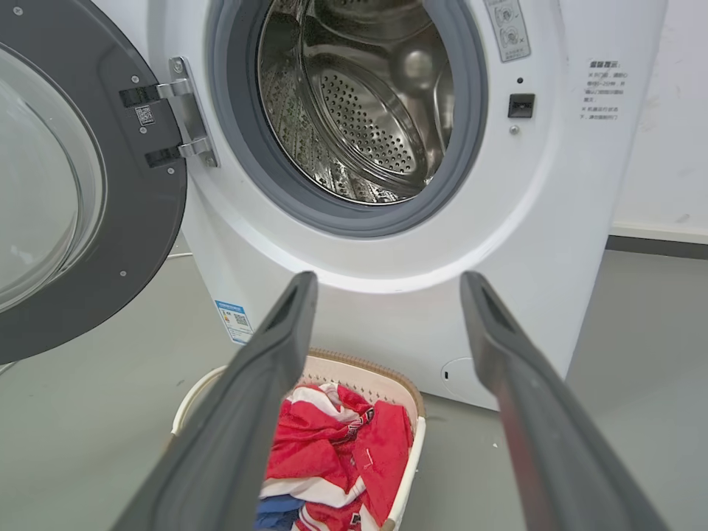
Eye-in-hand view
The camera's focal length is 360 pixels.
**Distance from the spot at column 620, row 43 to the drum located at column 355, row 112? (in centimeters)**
60 centimeters

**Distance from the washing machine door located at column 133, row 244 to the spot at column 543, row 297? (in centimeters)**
52 centimeters

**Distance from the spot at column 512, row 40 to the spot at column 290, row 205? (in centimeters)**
34 centimeters

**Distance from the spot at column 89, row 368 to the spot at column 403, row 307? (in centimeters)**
75 centimeters

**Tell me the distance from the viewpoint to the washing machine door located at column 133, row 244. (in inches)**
20 inches

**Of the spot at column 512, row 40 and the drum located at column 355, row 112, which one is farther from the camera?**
the drum located at column 355, row 112

